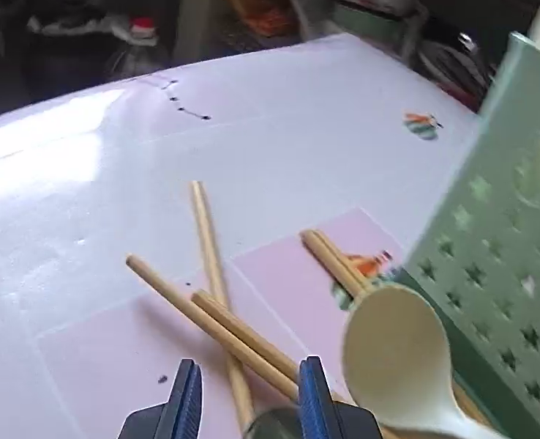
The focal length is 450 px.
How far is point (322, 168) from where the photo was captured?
0.293 metres

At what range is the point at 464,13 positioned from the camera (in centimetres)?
88.3

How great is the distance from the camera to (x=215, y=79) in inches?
13.63

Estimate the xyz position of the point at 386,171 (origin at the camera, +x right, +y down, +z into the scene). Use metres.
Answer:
(0.082, -0.034, 0.311)

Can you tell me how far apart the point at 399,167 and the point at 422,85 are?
197 millimetres

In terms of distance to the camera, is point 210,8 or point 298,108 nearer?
point 298,108

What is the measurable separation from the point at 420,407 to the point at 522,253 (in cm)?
7.3

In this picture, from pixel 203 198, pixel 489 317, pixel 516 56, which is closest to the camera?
pixel 516 56

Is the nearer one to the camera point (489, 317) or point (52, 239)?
point (489, 317)

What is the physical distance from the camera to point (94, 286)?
0.186 metres

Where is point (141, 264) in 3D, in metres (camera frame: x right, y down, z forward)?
(-0.056, 0.019, 0.191)

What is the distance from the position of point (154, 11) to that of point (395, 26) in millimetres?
771

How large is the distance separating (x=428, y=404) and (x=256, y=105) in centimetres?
24.3

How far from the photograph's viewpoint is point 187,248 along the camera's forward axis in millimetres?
216

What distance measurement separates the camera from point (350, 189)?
285 millimetres

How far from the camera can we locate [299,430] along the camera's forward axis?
13.7 cm

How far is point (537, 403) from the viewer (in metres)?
0.150

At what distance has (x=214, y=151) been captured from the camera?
0.277 metres

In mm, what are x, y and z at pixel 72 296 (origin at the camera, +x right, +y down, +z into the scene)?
(-85, 32, 179)

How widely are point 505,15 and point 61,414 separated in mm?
999

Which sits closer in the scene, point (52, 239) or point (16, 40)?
point (52, 239)

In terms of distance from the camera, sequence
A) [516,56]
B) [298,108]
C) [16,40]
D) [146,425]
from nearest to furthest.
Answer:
[146,425] < [516,56] < [298,108] < [16,40]

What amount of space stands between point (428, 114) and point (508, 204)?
277 millimetres
